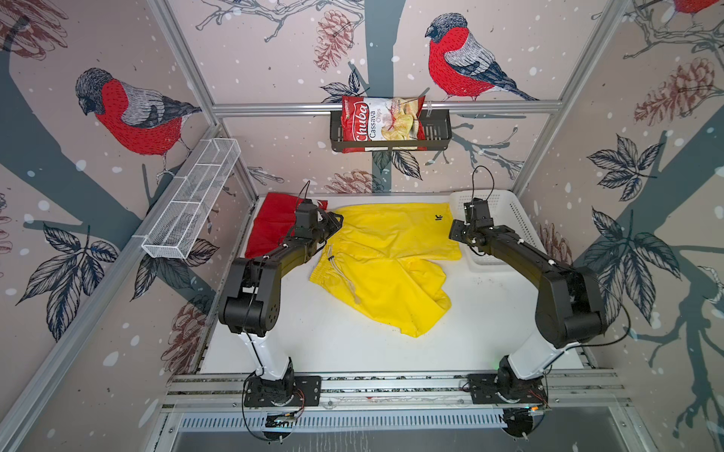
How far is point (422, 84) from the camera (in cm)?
94.1
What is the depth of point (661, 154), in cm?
63.5
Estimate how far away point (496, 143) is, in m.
1.12
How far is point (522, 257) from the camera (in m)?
0.58
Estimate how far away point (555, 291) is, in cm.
47.4
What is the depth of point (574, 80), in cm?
88.6
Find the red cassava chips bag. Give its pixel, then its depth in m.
(364, 119), 0.907 m
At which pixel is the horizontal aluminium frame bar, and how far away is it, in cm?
(433, 108), 93.5 cm
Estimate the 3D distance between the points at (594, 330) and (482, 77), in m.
0.80
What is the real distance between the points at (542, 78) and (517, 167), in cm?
38.3
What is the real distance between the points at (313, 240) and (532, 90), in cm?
89.0
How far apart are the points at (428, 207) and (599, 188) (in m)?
0.58
